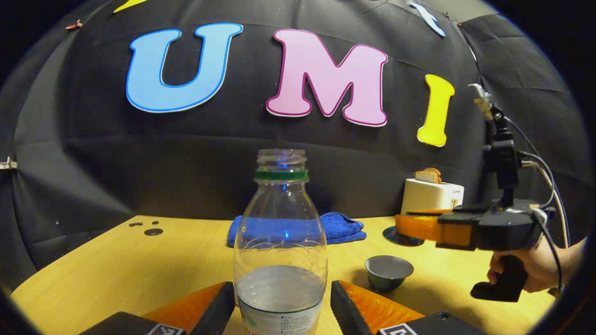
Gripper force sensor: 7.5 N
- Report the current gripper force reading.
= The gripper force reading is 7.5 N.
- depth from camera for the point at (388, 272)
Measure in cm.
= 26.7
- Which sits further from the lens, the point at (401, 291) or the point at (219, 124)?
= point at (219, 124)
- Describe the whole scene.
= A light wooden table stands in front of a black fabric backdrop decorated with large colourful letters, including a blue U, a pink M and a yellow I. On the table are a capless clear bottle, a folded blue cloth, a small dark grey bowl and a white toaster with bread in it. A person's hand holds another gripper at the right, while orange and black gripper jaws reach in from the bottom.
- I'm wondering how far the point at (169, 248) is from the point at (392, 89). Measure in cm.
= 78.6
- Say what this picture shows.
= A clear plastic bottle with some liquid in it stands between a gripper's jaws over a wooden table, with a second handheld gripper off to the right.
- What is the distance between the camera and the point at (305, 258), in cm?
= 10.6
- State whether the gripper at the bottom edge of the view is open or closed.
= The gripper is open, with its jaws on either side of the bottle.
